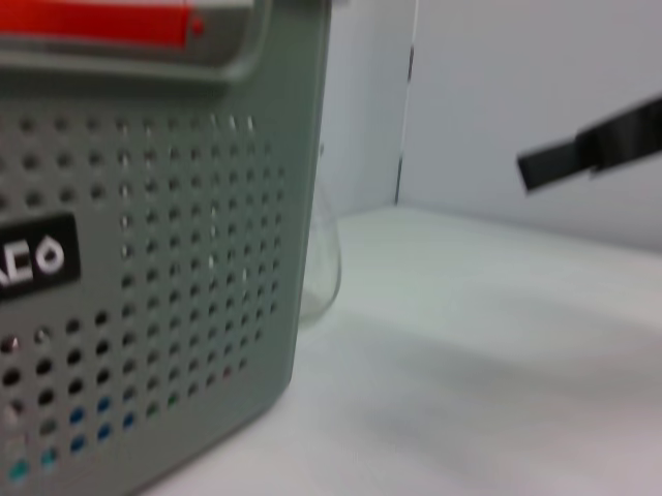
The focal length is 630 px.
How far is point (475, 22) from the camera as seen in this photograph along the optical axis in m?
0.78

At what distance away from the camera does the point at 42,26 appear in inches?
16.14

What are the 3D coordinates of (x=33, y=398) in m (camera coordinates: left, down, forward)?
(0.089, 0.045, 0.196)

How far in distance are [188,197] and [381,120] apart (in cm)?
60.8

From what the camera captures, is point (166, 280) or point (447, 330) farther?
point (447, 330)

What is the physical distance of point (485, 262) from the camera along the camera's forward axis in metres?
0.62

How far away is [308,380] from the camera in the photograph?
355 mm

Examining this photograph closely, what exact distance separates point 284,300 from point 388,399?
9.1 cm

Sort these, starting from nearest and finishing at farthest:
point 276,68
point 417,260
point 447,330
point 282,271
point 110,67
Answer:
point 110,67 → point 276,68 → point 282,271 → point 447,330 → point 417,260

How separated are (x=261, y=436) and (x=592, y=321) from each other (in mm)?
299

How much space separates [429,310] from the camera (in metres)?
0.48

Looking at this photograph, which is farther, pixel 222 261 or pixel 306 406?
pixel 306 406

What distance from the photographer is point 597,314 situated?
0.50 m

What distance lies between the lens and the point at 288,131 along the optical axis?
0.27m

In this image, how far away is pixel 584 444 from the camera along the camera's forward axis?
1.034 feet

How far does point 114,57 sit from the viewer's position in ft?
1.32

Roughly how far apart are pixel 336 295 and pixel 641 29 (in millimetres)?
487

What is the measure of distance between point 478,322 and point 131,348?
11.81 inches

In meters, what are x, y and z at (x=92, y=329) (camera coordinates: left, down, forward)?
(0.076, 0.025, 0.207)

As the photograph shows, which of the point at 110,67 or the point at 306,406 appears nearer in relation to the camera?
the point at 110,67

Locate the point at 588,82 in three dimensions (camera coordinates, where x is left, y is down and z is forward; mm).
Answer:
(-299, -194, 723)

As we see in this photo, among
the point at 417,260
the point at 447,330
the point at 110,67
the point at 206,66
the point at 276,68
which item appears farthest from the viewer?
the point at 417,260

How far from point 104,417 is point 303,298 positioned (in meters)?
0.24
